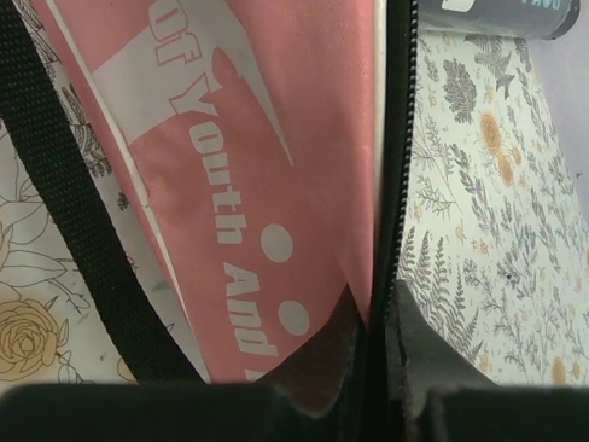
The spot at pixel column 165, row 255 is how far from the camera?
20.1 cm
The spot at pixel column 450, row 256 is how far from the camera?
39.1 cm
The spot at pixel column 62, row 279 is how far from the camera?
20.5 cm
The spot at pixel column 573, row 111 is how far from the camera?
60.4 cm
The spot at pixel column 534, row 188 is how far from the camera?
53.0 cm
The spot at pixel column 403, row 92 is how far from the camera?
10.7 cm
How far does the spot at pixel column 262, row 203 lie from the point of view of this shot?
16.6 cm
